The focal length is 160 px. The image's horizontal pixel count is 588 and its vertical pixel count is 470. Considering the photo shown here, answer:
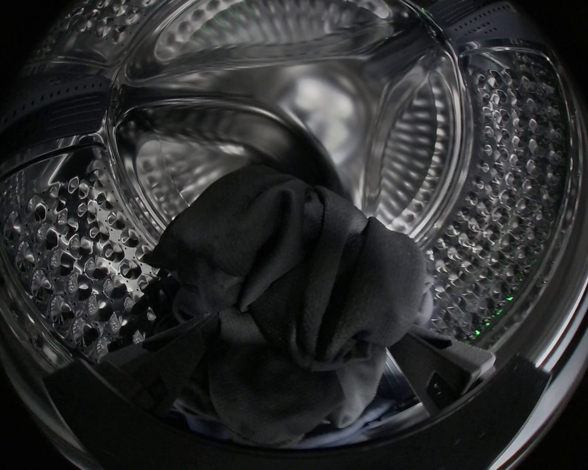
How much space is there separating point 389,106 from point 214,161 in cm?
19.1

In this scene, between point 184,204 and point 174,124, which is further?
point 184,204

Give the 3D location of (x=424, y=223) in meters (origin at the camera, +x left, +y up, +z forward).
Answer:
(-0.229, 0.019, 0.230)

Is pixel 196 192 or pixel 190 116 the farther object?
pixel 196 192

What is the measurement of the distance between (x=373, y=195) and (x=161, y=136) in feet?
0.832

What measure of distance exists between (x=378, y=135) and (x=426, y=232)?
0.201 meters

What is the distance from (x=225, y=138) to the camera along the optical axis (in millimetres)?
139

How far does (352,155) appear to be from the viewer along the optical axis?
14.1cm

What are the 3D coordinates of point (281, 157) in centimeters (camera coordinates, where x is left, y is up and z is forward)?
(1.2, 7.5, 14.4)

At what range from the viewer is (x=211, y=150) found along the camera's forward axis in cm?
14.3

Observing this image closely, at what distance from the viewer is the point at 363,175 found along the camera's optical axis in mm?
150

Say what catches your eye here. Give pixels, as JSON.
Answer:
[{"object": "bunched dark garment", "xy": [294, 276]}, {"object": "drum", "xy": [85, 245]}]

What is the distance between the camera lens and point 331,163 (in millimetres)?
141

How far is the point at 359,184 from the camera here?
0.503 ft

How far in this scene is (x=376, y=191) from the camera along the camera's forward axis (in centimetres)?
16.4

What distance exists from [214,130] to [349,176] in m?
0.144

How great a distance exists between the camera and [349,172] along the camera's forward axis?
146 millimetres
